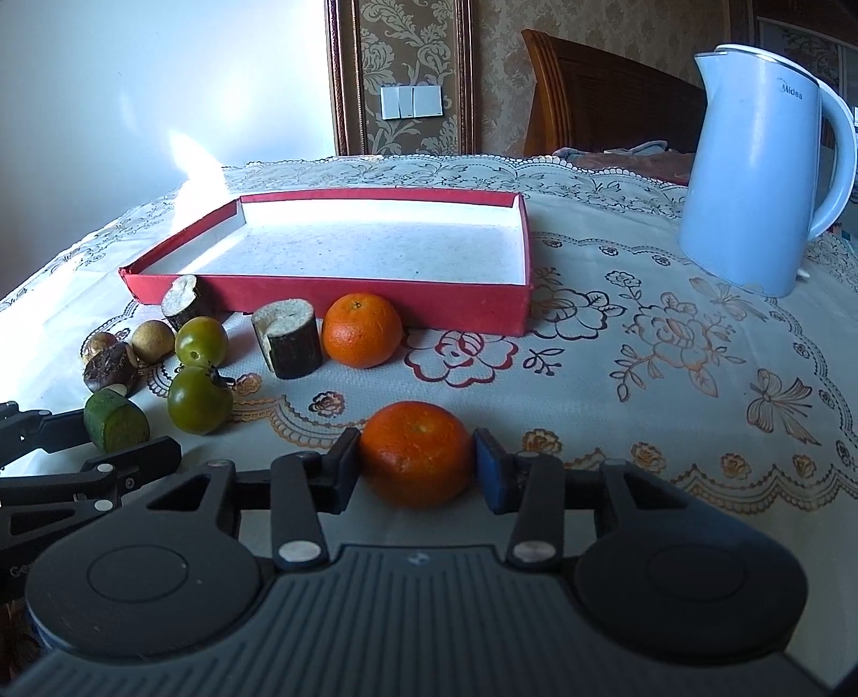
* **the orange at pixel x=415, y=449 span across:** 37 millimeters
